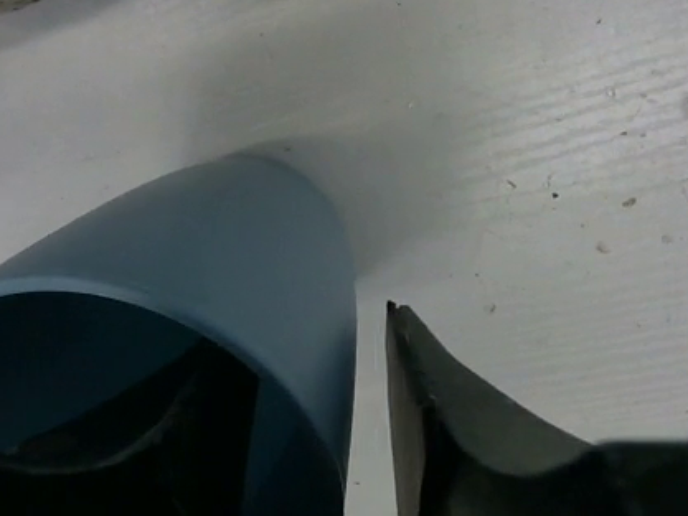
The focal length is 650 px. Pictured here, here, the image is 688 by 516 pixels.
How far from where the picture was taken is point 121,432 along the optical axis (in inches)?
3.13

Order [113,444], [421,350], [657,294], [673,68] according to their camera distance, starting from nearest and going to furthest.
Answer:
[113,444]
[421,350]
[673,68]
[657,294]

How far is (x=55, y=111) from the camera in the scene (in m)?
0.191

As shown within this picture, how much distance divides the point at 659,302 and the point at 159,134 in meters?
0.156

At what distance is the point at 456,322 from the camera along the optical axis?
0.661 feet

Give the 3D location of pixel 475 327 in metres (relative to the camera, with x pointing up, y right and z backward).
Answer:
(-0.022, 0.041, -0.201)

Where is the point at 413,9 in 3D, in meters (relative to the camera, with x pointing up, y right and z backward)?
(0.065, 0.018, -0.165)

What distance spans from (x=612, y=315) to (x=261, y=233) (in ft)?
0.389

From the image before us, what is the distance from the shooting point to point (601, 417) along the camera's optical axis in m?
0.208

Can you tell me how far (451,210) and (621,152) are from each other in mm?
49

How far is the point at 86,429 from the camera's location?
81mm

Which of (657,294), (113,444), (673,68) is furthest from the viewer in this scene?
(657,294)

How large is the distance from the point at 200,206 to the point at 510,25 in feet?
0.308

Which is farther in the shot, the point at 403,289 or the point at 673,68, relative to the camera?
the point at 403,289

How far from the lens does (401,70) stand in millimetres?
172

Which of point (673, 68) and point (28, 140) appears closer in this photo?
point (673, 68)

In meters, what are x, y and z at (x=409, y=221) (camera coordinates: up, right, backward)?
(0.011, 0.019, -0.189)

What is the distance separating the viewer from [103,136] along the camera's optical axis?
0.629 ft

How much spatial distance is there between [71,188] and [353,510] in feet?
0.496

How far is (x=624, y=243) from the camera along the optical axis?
18.3cm

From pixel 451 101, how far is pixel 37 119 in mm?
123

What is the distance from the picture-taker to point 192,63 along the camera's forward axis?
0.179 metres

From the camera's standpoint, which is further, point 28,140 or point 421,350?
point 28,140
